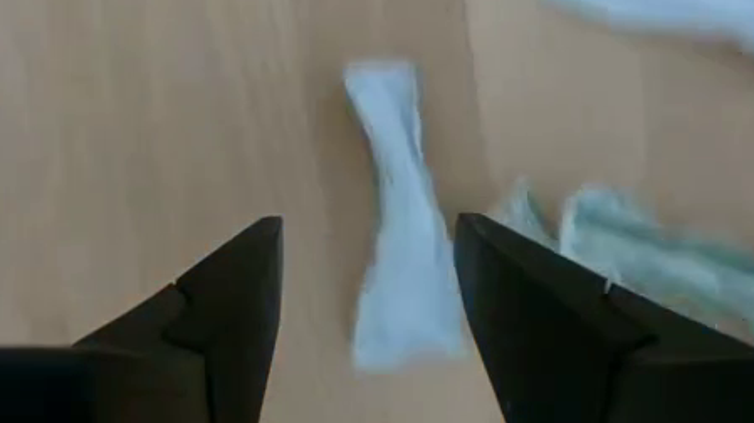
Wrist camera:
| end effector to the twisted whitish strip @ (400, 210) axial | 4 cm |
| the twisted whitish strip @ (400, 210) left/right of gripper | right |
